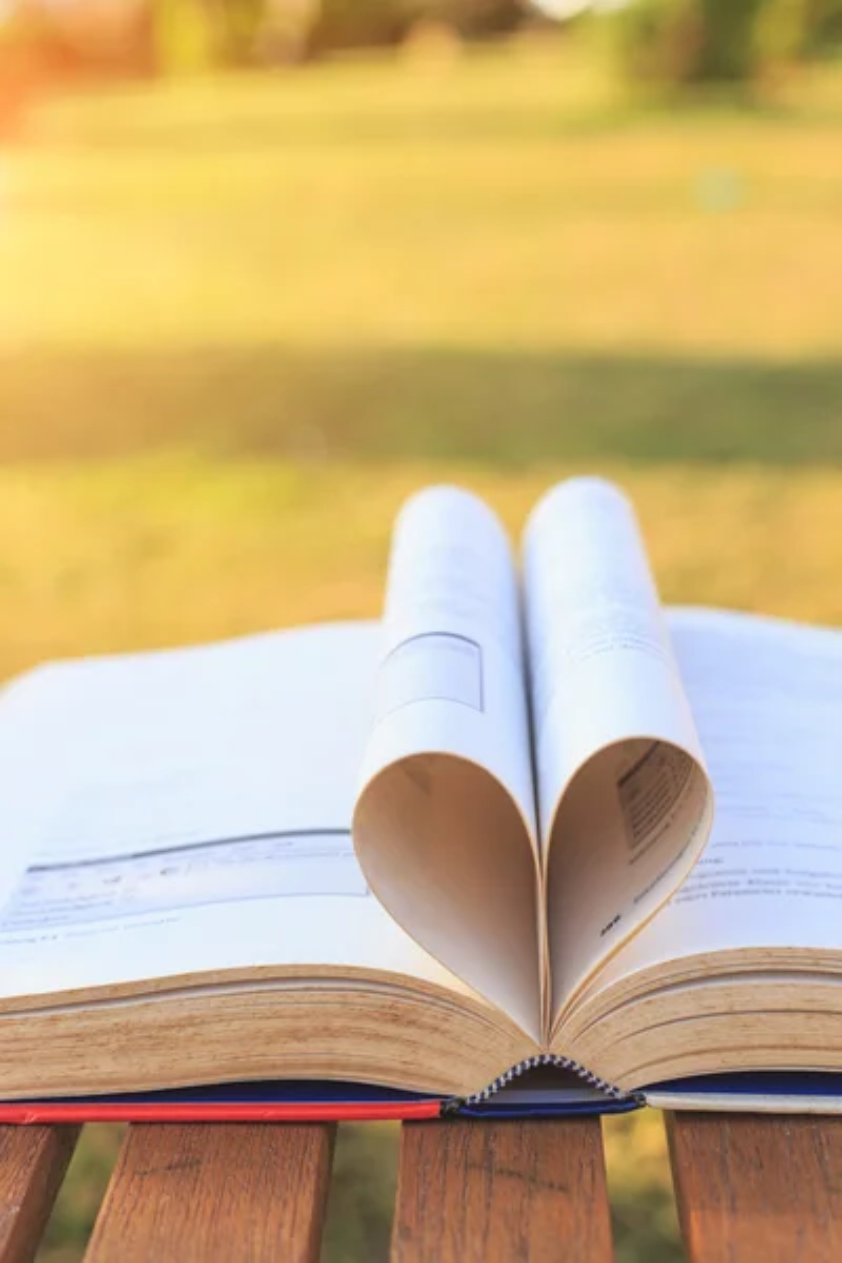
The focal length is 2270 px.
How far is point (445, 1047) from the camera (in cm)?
60.2
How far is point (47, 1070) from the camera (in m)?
0.613
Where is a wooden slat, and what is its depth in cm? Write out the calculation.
Pixel: (502, 1192)
Edges: (398, 1194), (605, 1192)
Size in the image = √((605 - 398)² + (1194 - 1192)²) = 207 px
Real size ≈ 5.3 cm
Depth = focal length × real size / size in the image = 2270 × 5.3 / 207 = 58.1 cm
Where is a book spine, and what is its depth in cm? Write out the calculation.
Pixel: (537, 1066)
Edges: (445, 1104), (640, 1093)
Size in the image = √((640 - 445)² + (1104 - 1093)²) = 195 px
Real size ≈ 5.2 cm
Depth = focal length × real size / size in the image = 2270 × 5.2 / 195 = 60.5 cm
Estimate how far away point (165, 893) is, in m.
0.652
